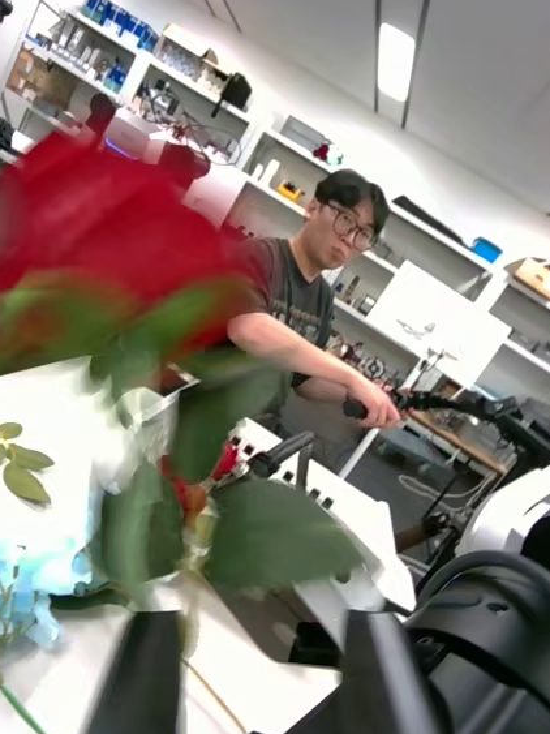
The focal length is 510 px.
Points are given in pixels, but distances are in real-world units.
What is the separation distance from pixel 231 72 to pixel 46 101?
6.489 feet

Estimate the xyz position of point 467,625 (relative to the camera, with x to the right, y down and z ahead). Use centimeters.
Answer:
(6.4, 8.7, 17.0)

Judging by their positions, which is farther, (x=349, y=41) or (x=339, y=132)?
(x=339, y=132)

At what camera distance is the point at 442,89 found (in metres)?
4.14

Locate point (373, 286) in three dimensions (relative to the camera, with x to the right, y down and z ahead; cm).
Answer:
(97.3, -80.2, 510.1)

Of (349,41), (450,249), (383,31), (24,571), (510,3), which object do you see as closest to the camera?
(24,571)

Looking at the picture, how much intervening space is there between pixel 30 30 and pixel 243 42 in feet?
7.39

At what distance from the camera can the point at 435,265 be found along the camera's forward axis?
5224 millimetres

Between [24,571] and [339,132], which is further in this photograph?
[339,132]

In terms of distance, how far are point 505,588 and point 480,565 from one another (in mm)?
16

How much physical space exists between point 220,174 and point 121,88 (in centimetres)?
339.8

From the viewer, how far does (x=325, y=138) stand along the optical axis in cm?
520.1

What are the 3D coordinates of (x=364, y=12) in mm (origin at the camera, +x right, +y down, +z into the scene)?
(663, -2640, 3800)

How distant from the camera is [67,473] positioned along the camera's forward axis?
62.0cm

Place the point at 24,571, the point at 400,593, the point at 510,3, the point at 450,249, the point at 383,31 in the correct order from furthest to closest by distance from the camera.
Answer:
the point at 450,249 → the point at 383,31 → the point at 510,3 → the point at 400,593 → the point at 24,571

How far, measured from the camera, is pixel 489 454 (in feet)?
9.39

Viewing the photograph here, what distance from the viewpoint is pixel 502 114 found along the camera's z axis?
13.203ft

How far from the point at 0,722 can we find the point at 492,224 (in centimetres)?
567.0

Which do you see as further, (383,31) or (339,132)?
(339,132)

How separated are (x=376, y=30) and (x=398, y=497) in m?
3.56

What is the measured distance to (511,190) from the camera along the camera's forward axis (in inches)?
202.54

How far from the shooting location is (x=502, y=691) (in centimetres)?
14.8

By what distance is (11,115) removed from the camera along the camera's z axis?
17.569 ft
